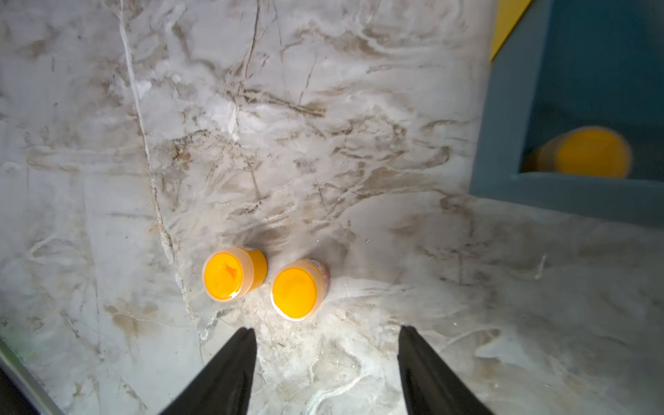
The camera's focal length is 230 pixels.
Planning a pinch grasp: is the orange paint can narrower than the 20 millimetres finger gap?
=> no
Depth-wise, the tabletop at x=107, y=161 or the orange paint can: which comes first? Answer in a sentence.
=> The orange paint can is in front.
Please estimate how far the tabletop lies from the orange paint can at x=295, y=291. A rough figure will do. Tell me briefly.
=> Roughly 233 millimetres in a straight line.
